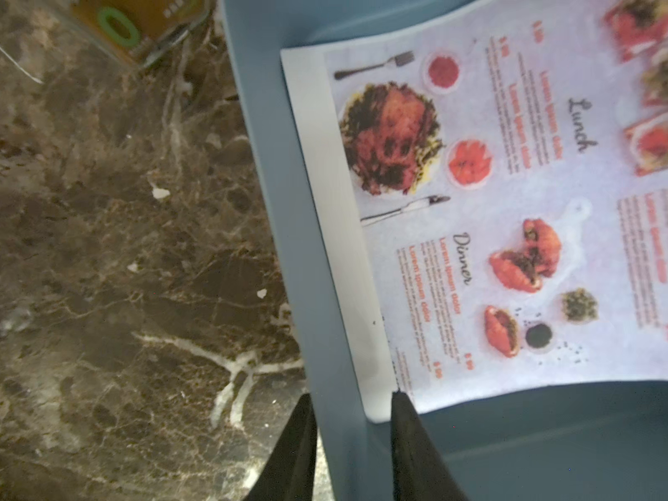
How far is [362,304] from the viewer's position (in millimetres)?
109

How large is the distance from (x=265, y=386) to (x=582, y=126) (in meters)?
0.15

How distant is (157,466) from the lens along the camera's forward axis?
12.7 cm

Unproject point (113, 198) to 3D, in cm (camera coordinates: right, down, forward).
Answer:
(-9.1, -2.0, 12.3)

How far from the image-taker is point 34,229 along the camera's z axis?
0.415ft

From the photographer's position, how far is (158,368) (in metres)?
0.12

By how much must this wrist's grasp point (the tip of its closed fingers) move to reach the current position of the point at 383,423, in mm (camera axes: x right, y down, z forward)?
(14, 15, 17)

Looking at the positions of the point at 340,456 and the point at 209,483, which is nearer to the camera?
the point at 340,456

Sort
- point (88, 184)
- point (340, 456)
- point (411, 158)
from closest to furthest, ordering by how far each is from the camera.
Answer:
point (340, 456), point (411, 158), point (88, 184)

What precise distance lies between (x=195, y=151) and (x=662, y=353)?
193 mm

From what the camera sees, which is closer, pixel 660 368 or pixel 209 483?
pixel 660 368

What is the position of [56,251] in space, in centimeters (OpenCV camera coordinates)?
(-11.6, 0.0, 12.6)

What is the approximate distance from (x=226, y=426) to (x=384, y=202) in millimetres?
110

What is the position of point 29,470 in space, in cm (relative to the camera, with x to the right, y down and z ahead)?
(-13.2, 9.0, 13.2)

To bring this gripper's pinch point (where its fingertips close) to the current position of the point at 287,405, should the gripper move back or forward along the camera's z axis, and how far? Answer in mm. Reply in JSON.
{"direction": "forward", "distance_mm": 25}

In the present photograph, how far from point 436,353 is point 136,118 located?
0.15 m

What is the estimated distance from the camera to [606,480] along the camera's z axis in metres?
0.09

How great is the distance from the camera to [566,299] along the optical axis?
0.321ft

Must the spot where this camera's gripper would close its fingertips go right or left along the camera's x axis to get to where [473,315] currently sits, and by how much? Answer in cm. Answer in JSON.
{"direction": "right", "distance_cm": 4.7}

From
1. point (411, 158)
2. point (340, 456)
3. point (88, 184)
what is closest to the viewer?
point (340, 456)

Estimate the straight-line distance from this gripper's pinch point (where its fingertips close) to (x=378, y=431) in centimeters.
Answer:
2.6

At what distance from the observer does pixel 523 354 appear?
102mm

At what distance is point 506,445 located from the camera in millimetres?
105

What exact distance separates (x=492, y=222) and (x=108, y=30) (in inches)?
5.68

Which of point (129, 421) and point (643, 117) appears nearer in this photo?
point (643, 117)

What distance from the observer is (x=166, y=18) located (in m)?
0.10

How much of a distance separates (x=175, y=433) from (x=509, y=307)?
0.15 meters
